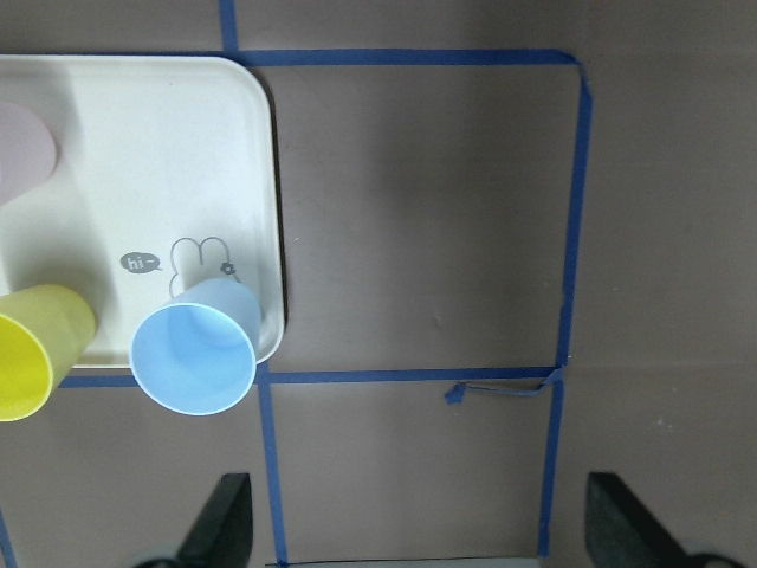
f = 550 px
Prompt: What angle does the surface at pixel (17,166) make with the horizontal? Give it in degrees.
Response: 85°

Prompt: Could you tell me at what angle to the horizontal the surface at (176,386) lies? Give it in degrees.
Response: 75°

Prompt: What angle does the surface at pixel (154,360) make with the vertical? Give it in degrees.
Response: 20°

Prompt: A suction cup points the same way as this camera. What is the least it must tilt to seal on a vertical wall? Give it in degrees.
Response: 71°

